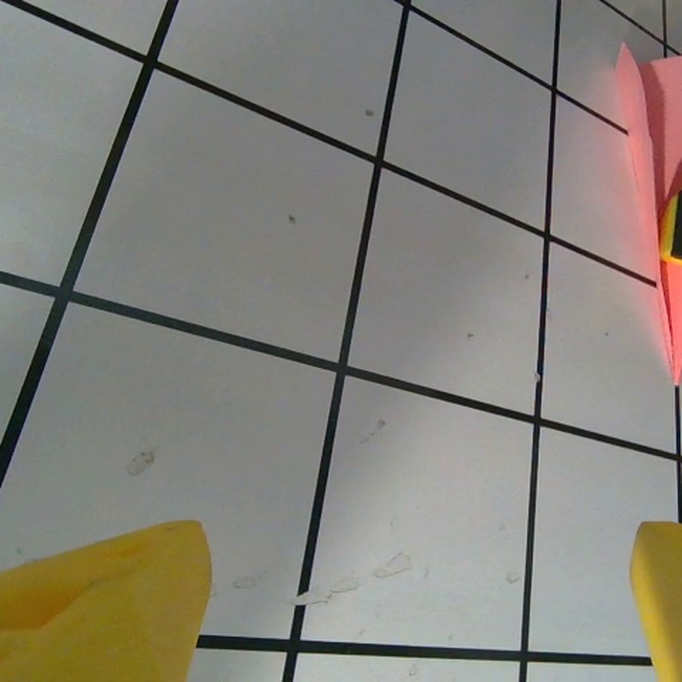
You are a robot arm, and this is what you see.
For alignment with the paper seen at (x=679, y=100), the direction of travel is right.
The z-distance from the camera to the paper seen at (x=679, y=100) is 34.0 cm.
